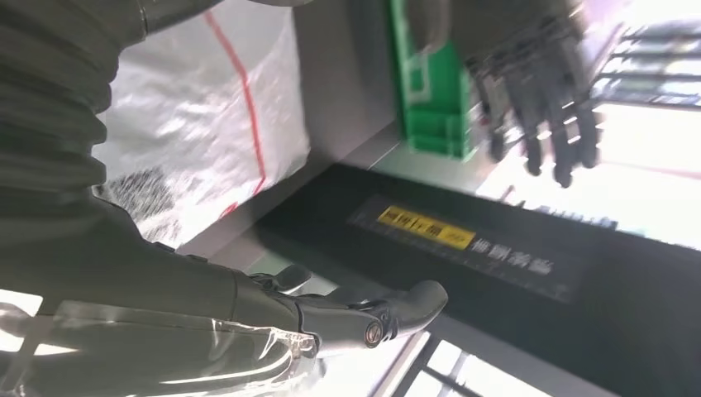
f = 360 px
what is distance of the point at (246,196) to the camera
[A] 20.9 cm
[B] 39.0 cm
B
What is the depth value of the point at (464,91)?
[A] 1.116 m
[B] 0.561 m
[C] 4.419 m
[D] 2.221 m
B
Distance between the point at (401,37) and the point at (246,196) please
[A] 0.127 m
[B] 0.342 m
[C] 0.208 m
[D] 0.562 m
B
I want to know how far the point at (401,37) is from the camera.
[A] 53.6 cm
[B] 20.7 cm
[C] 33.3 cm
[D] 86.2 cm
A
